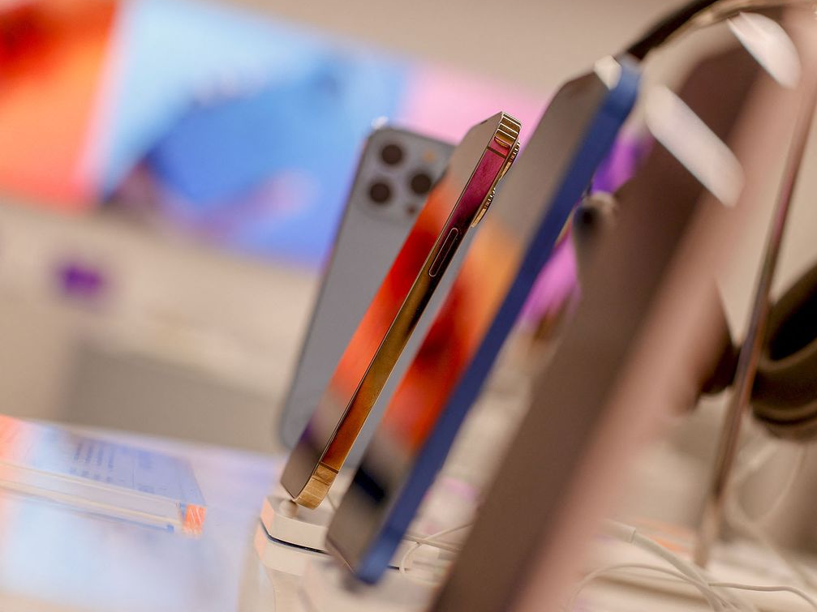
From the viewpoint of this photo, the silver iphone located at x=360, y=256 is 59 cm away.
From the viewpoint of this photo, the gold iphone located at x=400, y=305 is 43 cm away.
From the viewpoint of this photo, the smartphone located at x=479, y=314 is 36 cm away.
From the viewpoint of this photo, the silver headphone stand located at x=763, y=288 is 53 cm away.
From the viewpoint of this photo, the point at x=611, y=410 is 32 cm away.
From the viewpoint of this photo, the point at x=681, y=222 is 32 cm away.
